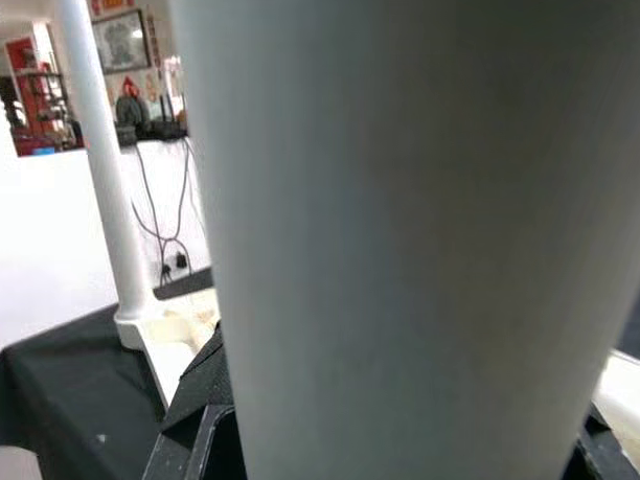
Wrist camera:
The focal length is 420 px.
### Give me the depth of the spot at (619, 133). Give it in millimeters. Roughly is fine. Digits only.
41

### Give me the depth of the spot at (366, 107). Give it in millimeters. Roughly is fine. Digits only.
40

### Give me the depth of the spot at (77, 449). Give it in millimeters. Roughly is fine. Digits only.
393

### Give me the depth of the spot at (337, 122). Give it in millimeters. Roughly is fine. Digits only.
41

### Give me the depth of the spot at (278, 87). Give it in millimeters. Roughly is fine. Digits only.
41

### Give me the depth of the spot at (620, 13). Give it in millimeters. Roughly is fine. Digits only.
37

